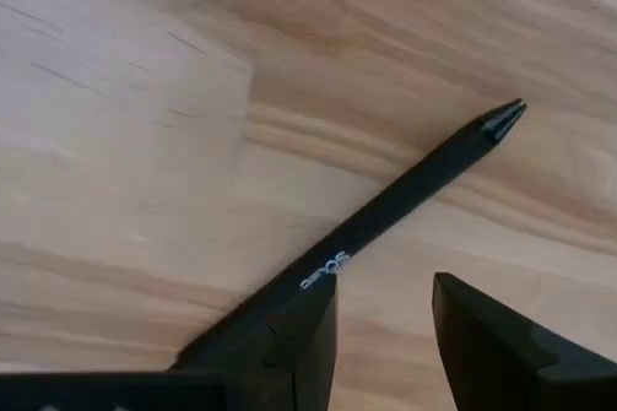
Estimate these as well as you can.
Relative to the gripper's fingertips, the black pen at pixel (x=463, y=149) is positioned 2.2 cm right, 3.5 cm up and 1.9 cm forward.
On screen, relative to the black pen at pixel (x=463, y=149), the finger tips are lower.
